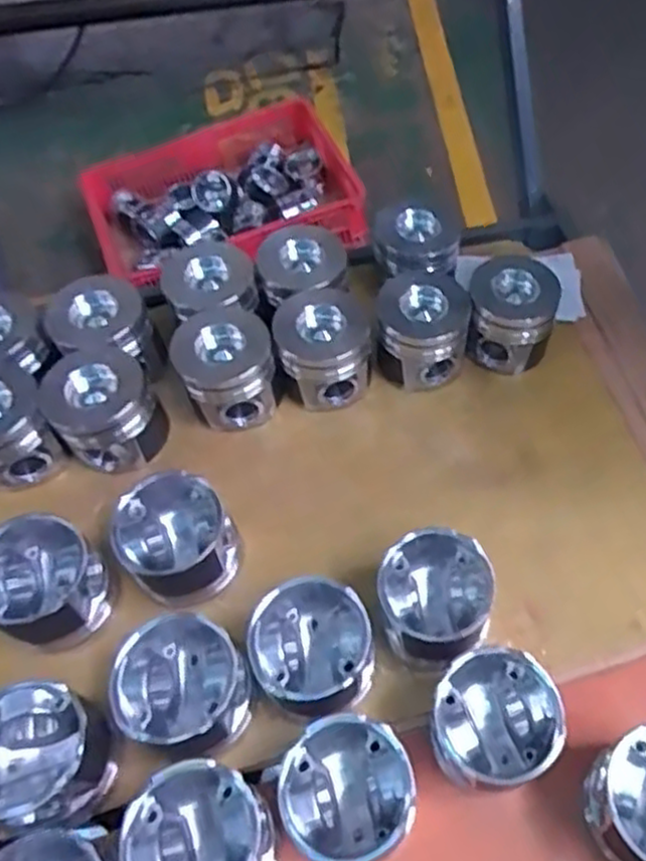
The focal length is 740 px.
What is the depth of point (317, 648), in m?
0.562
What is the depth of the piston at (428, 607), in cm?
62.4
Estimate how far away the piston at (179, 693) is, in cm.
58.8
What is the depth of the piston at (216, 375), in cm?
76.5
